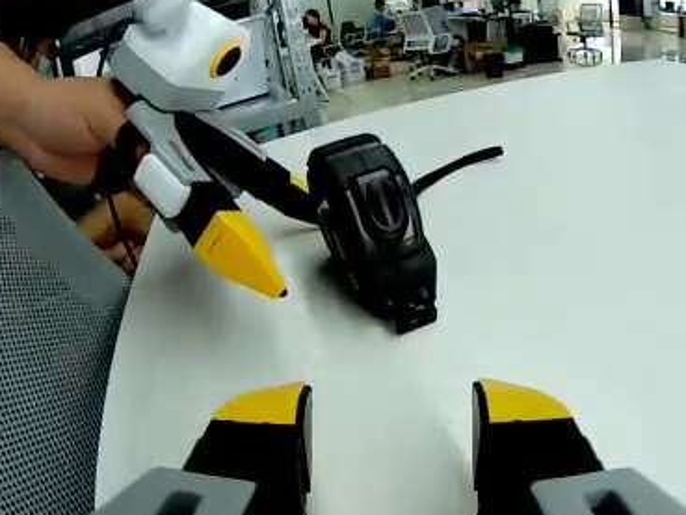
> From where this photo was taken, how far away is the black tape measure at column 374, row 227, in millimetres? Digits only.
188
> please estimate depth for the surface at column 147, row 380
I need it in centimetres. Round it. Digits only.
20
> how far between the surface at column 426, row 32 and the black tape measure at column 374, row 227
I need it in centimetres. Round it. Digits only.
446
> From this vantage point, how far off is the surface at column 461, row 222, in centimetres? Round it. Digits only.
27
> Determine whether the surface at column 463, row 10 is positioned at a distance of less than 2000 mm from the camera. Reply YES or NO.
NO
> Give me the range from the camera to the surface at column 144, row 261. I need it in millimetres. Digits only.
331
